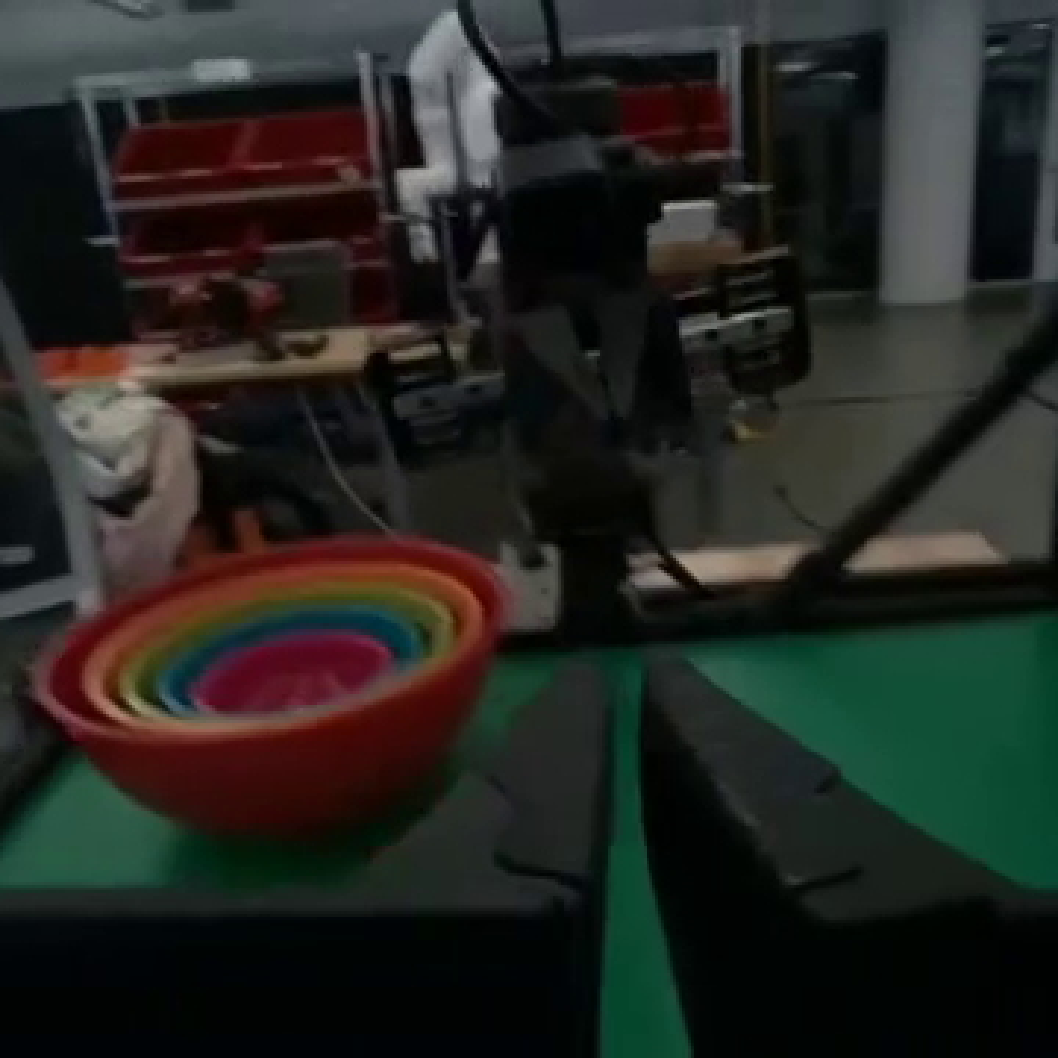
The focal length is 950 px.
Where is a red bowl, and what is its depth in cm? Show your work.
Pixel: (280, 780)
Opposite edges: (67, 735), (491, 651)
Span in pixels = √((491 - 67)² + (735 - 651)²) = 432 px
True span ≈ 21.2 cm
Distance from the camera = focal length × true span / span in pixels = 950 × 21.2 / 432 = 46.6 cm
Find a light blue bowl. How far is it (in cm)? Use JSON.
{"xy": [371, 621], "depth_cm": 62.9}
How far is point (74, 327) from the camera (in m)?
3.872
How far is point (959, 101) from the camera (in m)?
5.214
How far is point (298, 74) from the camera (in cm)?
362.1
